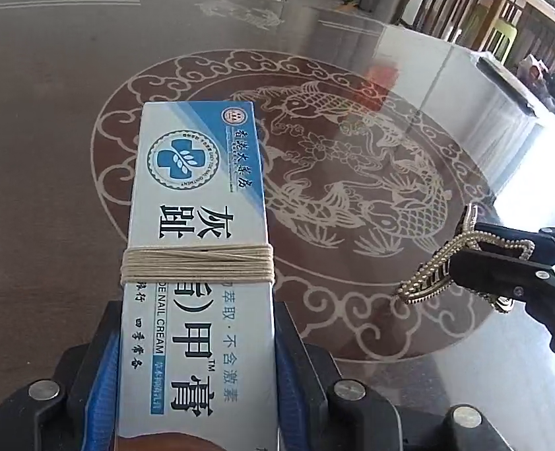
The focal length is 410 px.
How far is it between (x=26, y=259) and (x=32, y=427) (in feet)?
0.491

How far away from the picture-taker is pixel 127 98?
288 millimetres

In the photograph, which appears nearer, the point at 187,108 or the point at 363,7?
the point at 187,108

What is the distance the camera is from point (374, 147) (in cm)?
34.6

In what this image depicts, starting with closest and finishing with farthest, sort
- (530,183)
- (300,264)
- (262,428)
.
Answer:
(262,428), (300,264), (530,183)

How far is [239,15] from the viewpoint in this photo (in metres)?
0.467

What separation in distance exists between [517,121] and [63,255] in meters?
0.648

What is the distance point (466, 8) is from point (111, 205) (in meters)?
2.496

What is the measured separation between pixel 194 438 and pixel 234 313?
34mm

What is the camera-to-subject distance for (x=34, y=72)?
279mm

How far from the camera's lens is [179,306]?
0.103 m

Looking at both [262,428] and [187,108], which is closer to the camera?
[262,428]

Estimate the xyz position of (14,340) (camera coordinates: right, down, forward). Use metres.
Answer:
(-0.117, 0.055, 0.152)

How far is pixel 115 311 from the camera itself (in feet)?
0.330

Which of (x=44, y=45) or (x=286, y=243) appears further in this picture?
(x=44, y=45)

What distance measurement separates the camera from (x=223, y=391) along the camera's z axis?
0.094 meters

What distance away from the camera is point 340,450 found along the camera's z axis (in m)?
0.067

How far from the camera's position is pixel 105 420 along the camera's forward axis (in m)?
0.076

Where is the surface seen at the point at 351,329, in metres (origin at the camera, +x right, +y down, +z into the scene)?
(0.042, 0.057, 0.219)

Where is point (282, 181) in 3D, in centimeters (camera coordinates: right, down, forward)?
(0.4, -3.0, 27.9)

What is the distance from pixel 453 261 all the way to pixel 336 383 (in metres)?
0.136

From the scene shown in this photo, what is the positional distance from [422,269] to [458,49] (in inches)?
27.11

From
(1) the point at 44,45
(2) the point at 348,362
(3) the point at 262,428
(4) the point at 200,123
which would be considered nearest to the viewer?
(3) the point at 262,428
